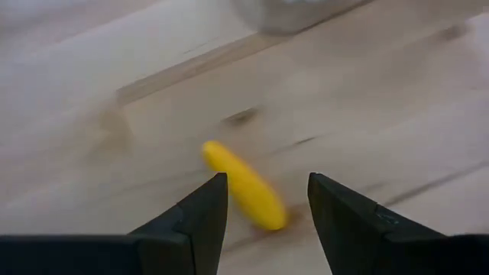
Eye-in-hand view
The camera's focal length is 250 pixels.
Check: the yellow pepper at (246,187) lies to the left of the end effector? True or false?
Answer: True.
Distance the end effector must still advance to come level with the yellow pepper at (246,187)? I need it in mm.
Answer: Roughly 28 mm.
